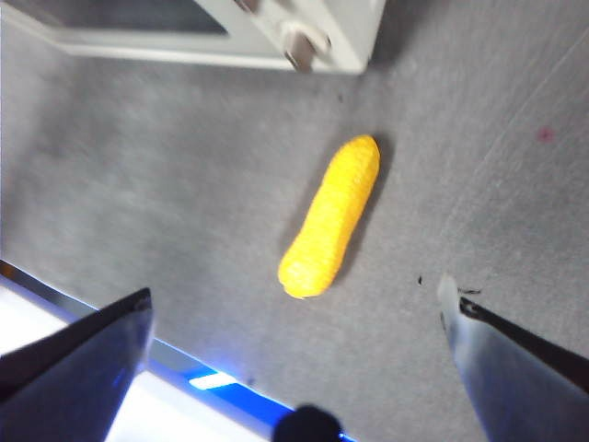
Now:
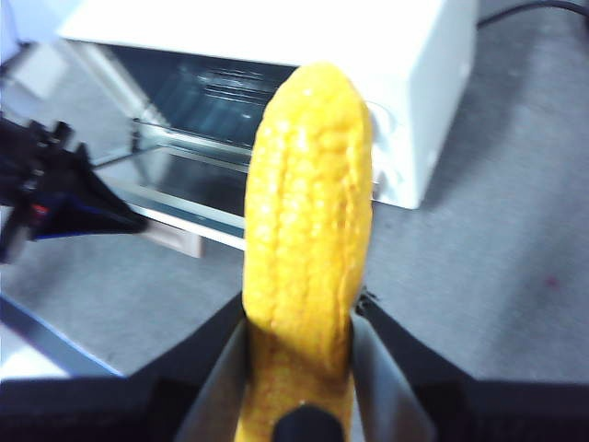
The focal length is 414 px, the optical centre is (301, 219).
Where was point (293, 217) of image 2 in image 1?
moved
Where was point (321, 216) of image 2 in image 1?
moved
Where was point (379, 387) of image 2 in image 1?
on the gripper
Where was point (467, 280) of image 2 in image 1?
[438, 151]
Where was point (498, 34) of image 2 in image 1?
out of view
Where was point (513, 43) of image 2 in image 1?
out of view
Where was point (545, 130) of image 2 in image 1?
out of view
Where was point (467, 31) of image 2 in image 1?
out of view
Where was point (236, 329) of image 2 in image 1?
on the gripper
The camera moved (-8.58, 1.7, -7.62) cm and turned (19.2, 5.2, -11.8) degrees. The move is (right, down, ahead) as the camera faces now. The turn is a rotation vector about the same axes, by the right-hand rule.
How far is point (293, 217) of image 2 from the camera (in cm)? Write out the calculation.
Same point in image 1: it moved, so can't triangulate
Estimated depth ≈ 10.2 cm
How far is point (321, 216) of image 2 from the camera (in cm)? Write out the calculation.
Same point in image 1: it moved, so can't triangulate
Estimated depth ≈ 10.1 cm
